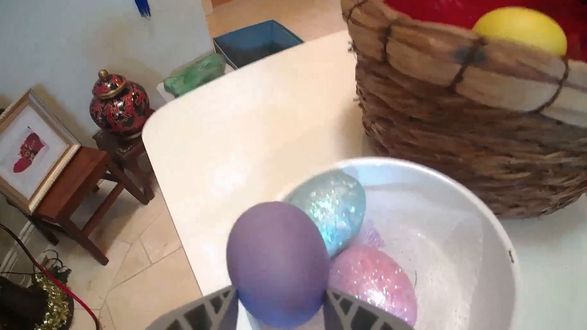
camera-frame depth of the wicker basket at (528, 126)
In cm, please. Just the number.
13.8
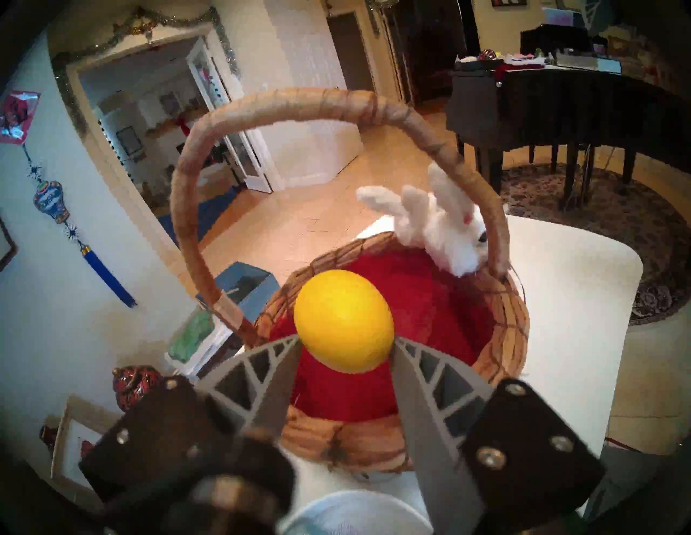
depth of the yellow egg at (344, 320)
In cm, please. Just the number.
10.3
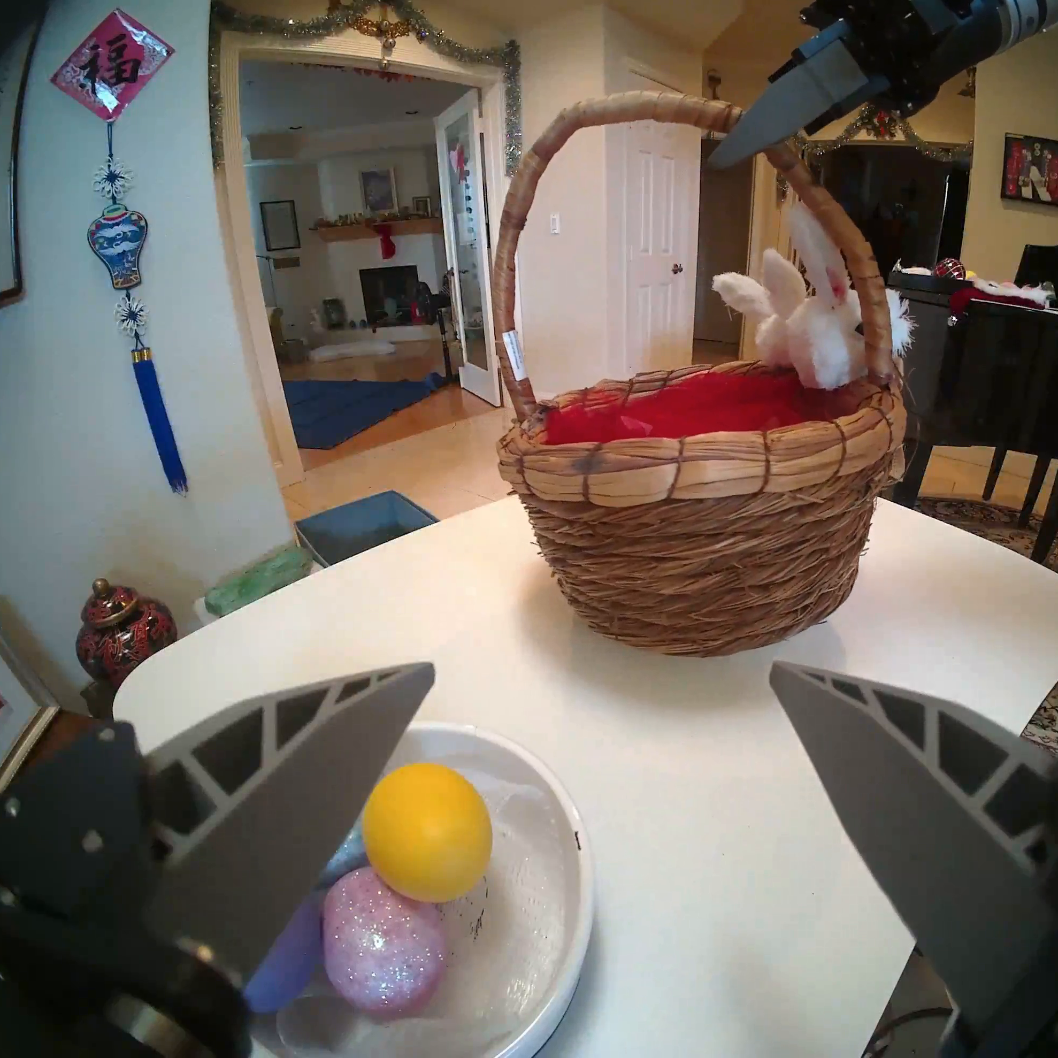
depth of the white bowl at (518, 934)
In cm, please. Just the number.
17.7
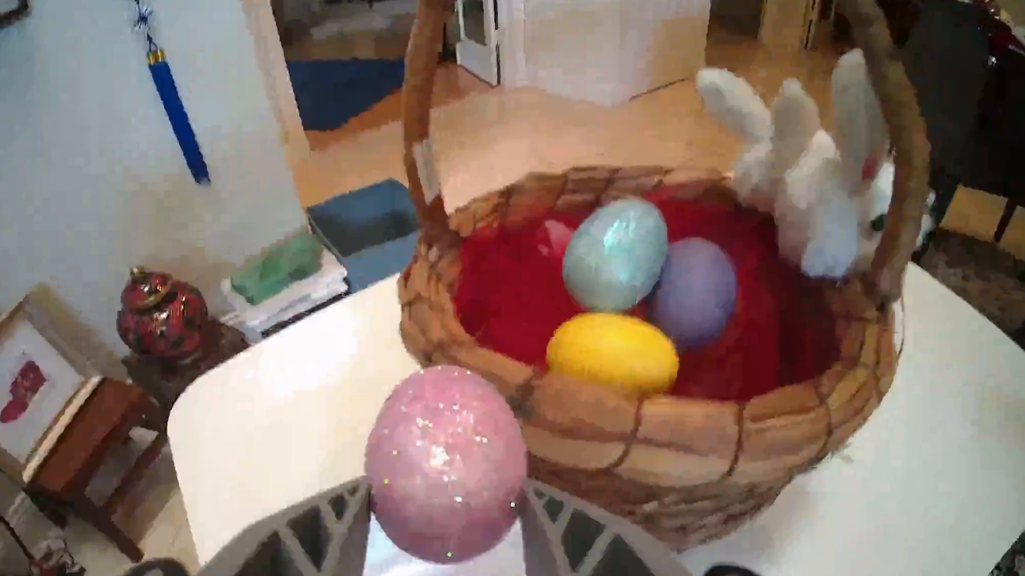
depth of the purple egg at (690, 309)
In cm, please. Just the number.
20.5
